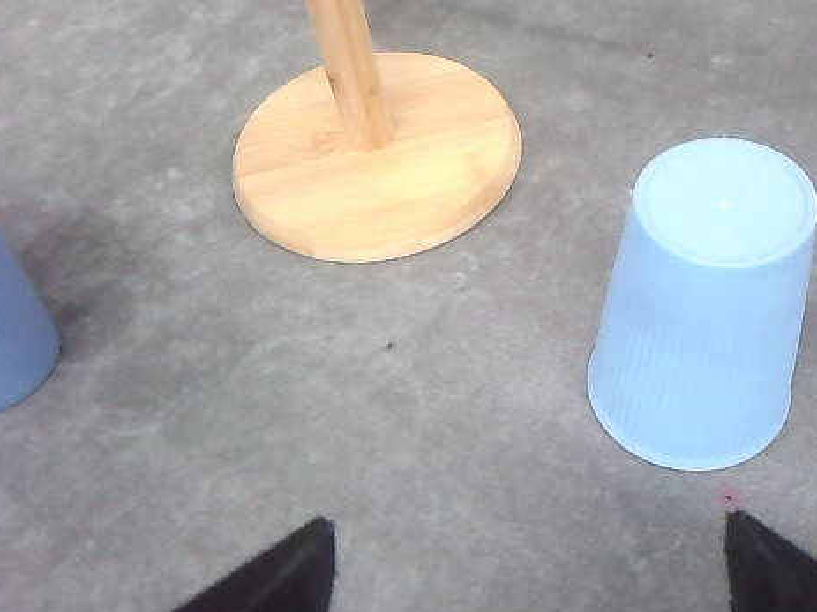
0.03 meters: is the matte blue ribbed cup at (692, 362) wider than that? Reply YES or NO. YES
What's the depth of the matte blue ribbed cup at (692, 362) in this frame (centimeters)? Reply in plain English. From the viewpoint of this photo, the matte blue ribbed cup at (692, 362) is 26.9 centimeters away.
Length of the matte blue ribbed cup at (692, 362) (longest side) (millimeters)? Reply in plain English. The longest visible dimension of the matte blue ribbed cup at (692, 362) is 125 millimeters.
